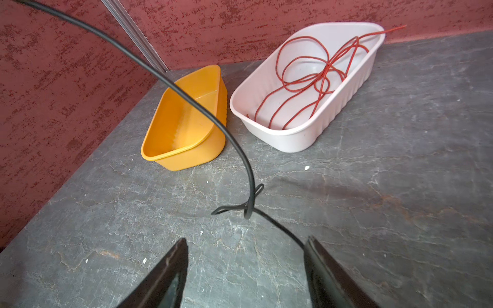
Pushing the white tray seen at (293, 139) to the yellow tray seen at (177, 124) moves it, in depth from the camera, farther
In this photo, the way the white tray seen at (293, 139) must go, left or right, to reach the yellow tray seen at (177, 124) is left.
